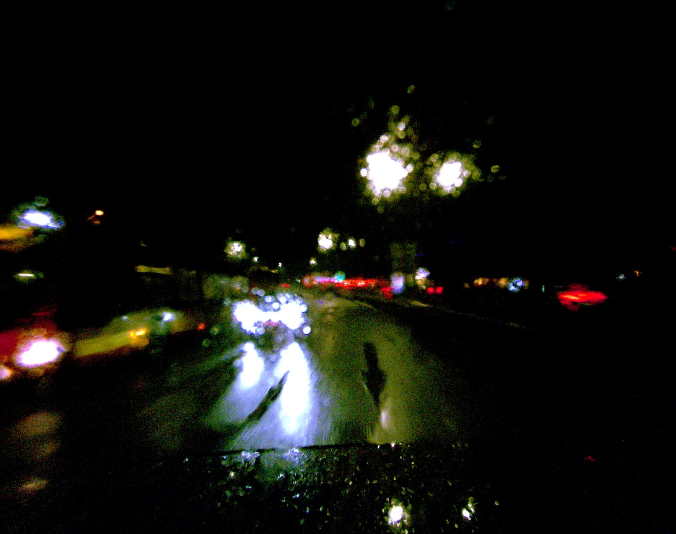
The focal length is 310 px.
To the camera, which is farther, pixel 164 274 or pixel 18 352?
pixel 164 274

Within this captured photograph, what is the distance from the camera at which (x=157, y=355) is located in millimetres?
7662

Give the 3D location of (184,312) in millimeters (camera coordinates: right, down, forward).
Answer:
(-4340, 1298, 9031)

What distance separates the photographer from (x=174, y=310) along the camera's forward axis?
8518 millimetres

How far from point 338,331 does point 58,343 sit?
799cm

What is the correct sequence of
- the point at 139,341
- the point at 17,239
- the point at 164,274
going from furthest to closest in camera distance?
the point at 164,274
the point at 139,341
the point at 17,239

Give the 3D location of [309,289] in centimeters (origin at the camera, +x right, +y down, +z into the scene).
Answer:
(-702, 568, 7763)

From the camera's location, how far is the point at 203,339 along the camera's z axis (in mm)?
10115

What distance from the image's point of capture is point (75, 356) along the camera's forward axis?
218 inches

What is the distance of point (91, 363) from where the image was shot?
584 cm

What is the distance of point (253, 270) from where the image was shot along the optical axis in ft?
52.1

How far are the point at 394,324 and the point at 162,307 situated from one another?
8.97m

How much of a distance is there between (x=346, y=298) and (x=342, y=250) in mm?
25182

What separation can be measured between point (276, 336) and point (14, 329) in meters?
6.00

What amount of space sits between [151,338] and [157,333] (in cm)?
70

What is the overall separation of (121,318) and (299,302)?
485 centimetres

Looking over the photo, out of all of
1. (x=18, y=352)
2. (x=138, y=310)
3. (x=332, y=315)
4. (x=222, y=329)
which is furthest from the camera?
(x=332, y=315)

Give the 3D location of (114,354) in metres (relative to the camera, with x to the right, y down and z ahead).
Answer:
(-4.47, 1.76, 6.43)

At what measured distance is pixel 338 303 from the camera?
107 feet

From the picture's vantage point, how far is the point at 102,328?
6.19 metres

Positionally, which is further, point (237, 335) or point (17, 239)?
point (237, 335)

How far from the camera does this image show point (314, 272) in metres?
76.7
